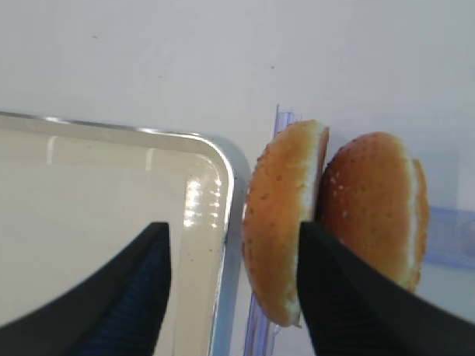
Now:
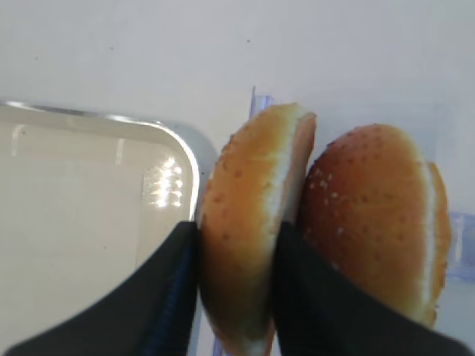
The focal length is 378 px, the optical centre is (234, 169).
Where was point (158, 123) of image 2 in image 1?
[199, 135]
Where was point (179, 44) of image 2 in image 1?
[215, 71]
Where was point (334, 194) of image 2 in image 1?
[341, 186]
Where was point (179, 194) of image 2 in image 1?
[217, 196]
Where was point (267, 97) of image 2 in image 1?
[289, 113]
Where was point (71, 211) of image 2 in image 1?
[127, 210]
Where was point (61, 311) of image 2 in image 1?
hidden
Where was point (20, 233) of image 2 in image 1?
[86, 230]
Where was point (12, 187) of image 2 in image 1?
[80, 192]
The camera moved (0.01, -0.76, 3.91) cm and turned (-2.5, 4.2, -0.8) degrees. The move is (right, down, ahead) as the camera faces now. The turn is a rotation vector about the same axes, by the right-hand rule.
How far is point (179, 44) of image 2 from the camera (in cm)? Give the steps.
Same point in image 1: (215, 71)
Lens distortion: small
With the camera's turn undone = (215, 71) rotated by (2.5, -4.2, 0.8) degrees = (188, 52)
Shift in x = 188 - 179 = 9 px, too small to triangulate
Depth by eye: about 21.2 cm
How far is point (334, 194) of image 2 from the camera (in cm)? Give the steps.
Same point in image 1: (341, 186)
Lens distortion: small
With the camera's turn undone = (341, 186) rotated by (2.5, -4.2, 0.8) degrees = (311, 171)
Shift in x = 311 - 334 = -23 px
Pixels from centre = 311 - 234 = 77 px
Depth = (focal length * move right - pixels from centre * move ahead) / shift = (378 * 0.01 - 77 * 3.91) / (-23) = (3.78 - 301.07) / (-23) = -297.29 / (-23) = 12.9 cm
